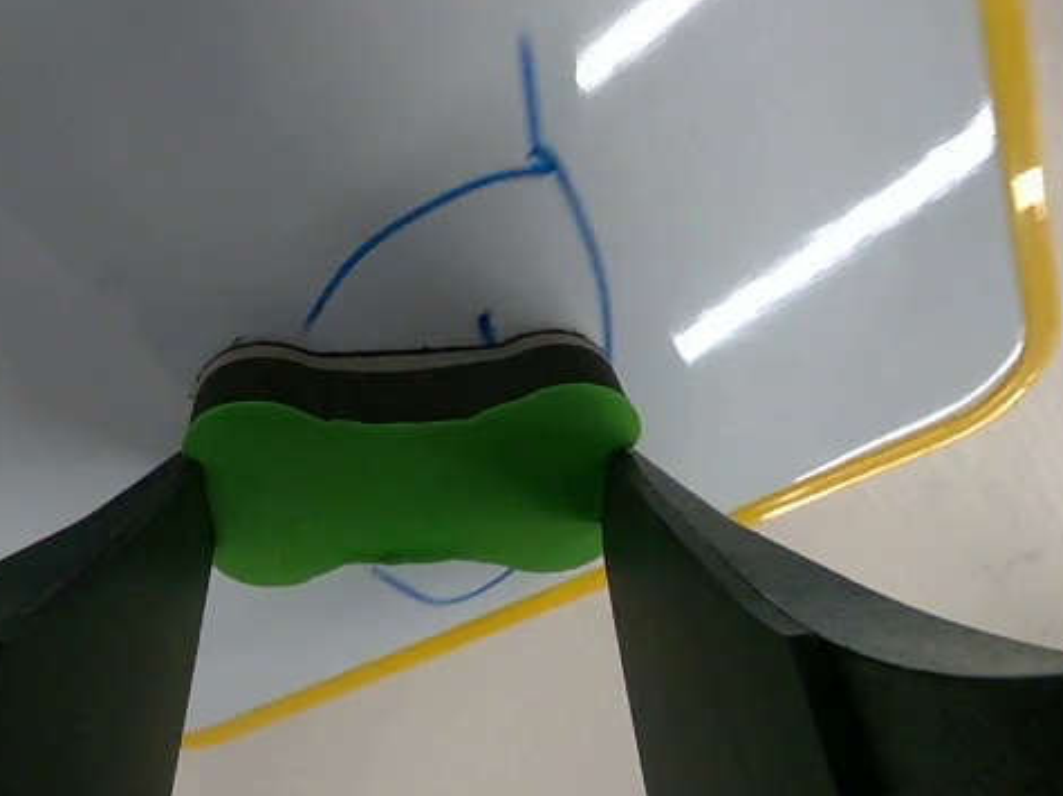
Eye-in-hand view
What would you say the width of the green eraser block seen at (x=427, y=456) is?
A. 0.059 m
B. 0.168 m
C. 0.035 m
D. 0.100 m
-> C
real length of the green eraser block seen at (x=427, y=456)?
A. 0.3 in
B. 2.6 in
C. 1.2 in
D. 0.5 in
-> B
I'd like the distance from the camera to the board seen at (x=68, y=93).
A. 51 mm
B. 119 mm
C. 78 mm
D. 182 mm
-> B
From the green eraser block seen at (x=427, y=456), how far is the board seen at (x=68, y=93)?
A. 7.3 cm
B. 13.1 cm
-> A
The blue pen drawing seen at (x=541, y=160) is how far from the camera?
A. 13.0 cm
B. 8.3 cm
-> A
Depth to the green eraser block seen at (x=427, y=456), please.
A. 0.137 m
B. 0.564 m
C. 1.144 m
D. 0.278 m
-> A
